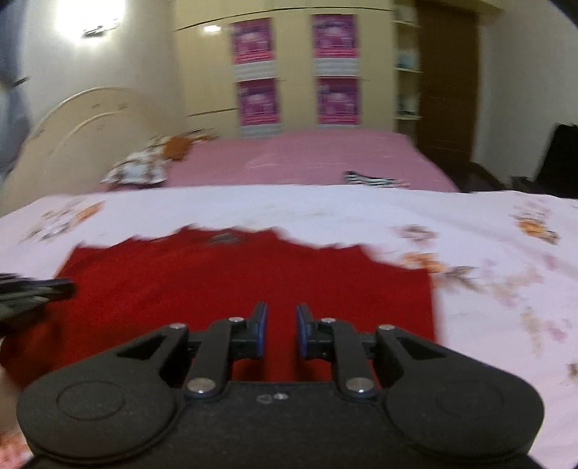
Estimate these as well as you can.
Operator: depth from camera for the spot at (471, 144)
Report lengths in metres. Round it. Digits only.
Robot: 2.4
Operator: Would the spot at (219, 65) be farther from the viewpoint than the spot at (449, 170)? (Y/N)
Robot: N
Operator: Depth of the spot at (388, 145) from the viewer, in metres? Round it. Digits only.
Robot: 1.4
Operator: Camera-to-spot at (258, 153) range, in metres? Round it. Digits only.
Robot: 1.6
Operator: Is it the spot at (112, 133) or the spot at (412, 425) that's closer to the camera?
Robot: spot at (412, 425)
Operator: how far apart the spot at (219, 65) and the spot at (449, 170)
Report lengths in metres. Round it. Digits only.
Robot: 2.6
